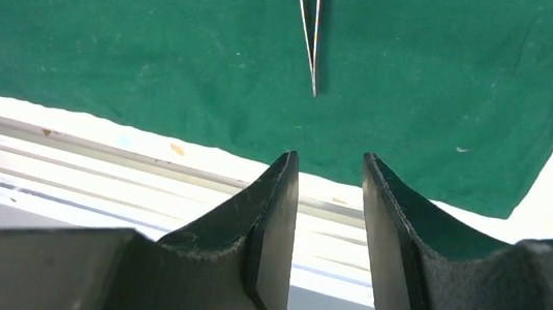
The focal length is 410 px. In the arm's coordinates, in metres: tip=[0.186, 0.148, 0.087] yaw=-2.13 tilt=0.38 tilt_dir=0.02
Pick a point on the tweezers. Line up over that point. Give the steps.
Tweezers: at (311, 45)
Going straight down, the gripper lands at: (361, 68)
Gap right in the image ≈ -0.027 m
Gap up in the image ≈ 0.010 m
Image right, in the arm's axes = (cos(yaw), sin(yaw)) = (cos(-2.13), sin(-2.13)) = (-0.531, -0.848)
Image up, in the arm's axes = (-sin(yaw), cos(yaw)) = (0.848, -0.531)
Move = gap right × image right + gap up × image up = -0.027 × (-0.531, -0.848) + 0.010 × (0.848, -0.531) = (0.023, 0.018) m
Goal = tip + move = (0.186, 0.148) + (0.023, 0.018) = (0.209, 0.166) m
Length of the move = √(0.023² + 0.018²) = 0.029 m
Lined up already (within 0.02 m)? 0.029 ≥ 0.02, so no
